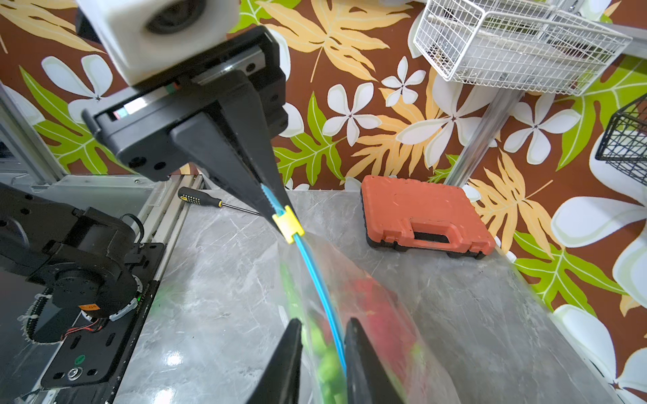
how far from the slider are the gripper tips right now 52mm.
